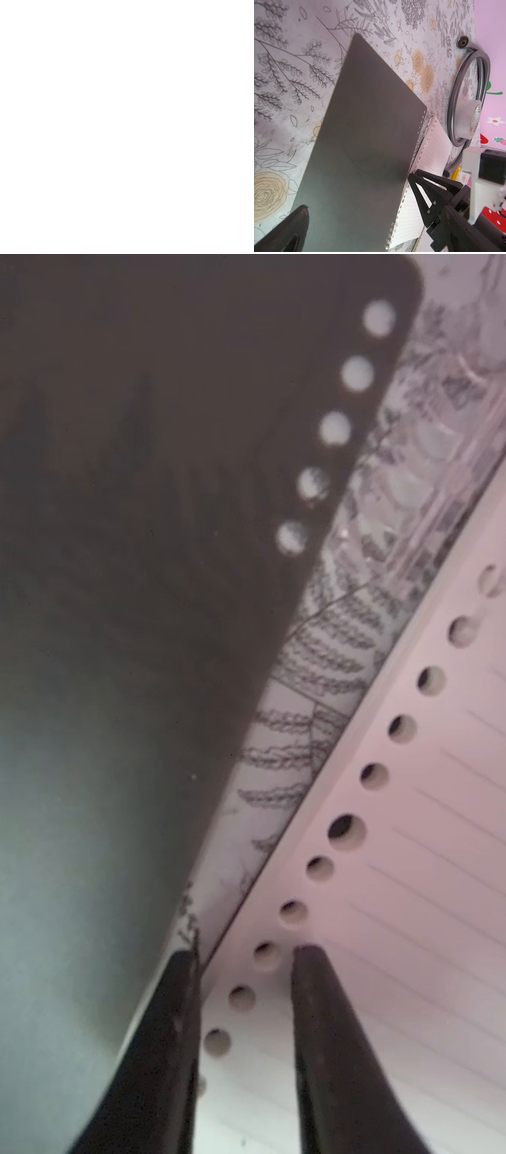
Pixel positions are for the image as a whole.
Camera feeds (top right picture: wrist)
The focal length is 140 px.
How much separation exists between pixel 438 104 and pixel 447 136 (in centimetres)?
10.7

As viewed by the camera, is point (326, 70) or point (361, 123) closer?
point (326, 70)

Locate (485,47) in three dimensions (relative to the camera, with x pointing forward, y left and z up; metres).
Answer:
(0.402, -0.294, 0.203)

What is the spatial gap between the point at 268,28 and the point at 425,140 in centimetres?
26.7

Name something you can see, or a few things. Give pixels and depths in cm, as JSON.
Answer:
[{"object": "coiled grey hose", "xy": [486, 65], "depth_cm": 41.2}, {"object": "lined page", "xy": [437, 148], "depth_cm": 33.6}, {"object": "dark notebook cover", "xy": [362, 139], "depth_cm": 17.1}]

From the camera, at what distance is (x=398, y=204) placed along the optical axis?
262mm

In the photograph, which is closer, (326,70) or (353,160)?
(326,70)

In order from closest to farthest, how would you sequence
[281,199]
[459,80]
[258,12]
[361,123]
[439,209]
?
[258,12] → [281,199] → [361,123] → [439,209] → [459,80]

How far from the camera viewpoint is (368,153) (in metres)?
0.183

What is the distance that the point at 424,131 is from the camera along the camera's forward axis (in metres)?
0.280

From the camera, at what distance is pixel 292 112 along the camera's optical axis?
0.375 ft

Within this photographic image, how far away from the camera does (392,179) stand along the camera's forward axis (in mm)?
230

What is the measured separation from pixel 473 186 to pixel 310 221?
18.9 centimetres

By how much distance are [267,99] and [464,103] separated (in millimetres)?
406

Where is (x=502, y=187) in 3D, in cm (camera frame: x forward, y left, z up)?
(16.3, -14.2, -6.7)

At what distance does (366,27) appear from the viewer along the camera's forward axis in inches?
5.86

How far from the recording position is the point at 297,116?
0.385 ft

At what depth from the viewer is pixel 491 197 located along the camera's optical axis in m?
0.169
